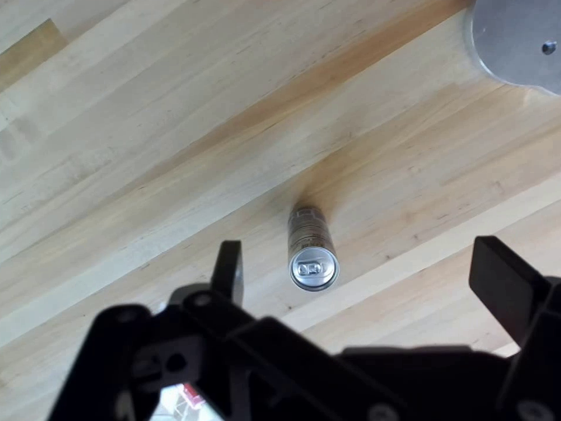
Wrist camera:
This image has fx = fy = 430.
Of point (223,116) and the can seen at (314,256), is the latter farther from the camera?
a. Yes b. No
b. No
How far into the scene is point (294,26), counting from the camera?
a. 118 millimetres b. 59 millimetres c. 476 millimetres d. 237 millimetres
c. 476 millimetres
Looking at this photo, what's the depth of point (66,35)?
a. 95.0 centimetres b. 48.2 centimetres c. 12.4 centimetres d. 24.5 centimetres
b. 48.2 centimetres
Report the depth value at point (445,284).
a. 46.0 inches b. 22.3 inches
b. 22.3 inches
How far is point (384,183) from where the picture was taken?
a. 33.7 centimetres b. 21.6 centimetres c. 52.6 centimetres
c. 52.6 centimetres
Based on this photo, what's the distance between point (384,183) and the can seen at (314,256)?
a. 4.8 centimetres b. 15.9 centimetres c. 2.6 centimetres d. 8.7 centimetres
b. 15.9 centimetres
